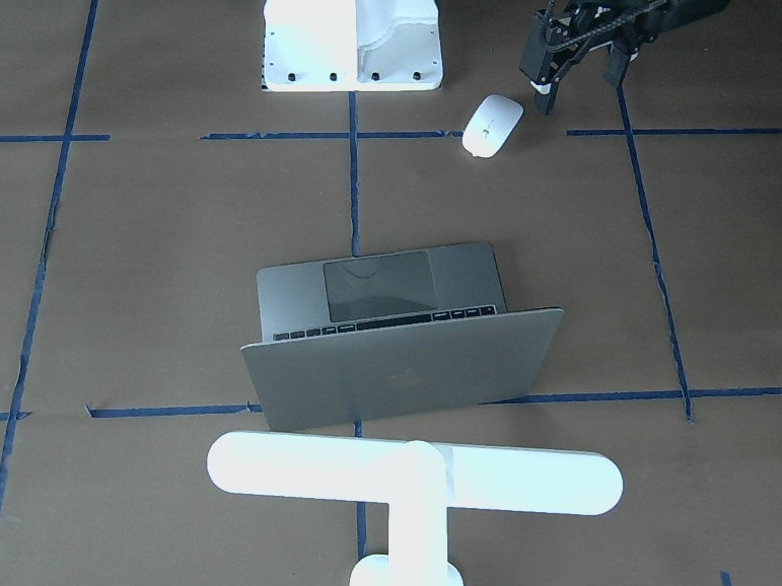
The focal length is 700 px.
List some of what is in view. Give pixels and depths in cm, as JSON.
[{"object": "grey laptop", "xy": [350, 340], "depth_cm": 64.8}, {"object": "white computer mouse", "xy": [492, 123], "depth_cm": 98.6}]
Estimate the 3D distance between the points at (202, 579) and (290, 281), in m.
0.362
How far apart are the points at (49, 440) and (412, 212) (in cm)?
52.7
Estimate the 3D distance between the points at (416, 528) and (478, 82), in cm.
79.2
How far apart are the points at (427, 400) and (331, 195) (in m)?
0.323
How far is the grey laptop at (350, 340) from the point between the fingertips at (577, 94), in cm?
33.5
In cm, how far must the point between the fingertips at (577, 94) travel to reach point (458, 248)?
27.6
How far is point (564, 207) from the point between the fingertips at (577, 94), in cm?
27.9
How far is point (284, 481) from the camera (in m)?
0.462
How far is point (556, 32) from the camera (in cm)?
59.5
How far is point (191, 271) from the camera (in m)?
0.897
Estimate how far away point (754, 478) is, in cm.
81.6
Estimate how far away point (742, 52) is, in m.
1.093
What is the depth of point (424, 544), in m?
0.435
